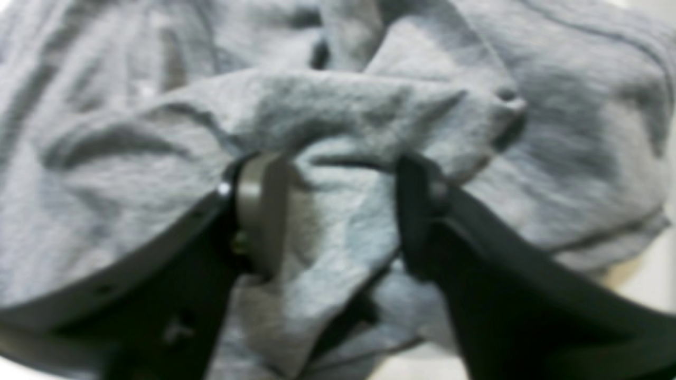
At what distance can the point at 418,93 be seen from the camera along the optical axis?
0.105 m

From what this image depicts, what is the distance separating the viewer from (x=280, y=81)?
0.105 meters

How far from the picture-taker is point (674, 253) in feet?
0.467

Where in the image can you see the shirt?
[343,106]
